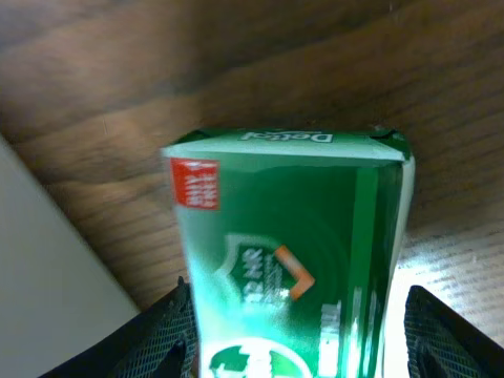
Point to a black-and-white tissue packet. I don't see a black-and-white tissue packet.
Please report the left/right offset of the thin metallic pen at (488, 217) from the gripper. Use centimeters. I can't tell, because I don't see any thin metallic pen.
From the end effector's own viewpoint, up or down to point at the carton at (282, 210)? up
